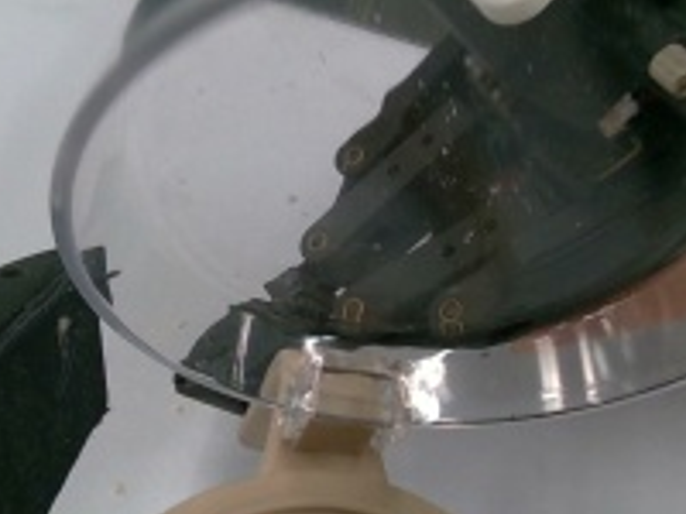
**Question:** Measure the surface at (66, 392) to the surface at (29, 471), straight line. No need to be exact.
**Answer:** 10 millimetres

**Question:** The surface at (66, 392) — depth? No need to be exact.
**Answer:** 87 millimetres

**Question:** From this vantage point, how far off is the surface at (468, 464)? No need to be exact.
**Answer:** 224 millimetres

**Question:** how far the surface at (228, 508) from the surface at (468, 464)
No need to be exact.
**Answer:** 128 millimetres

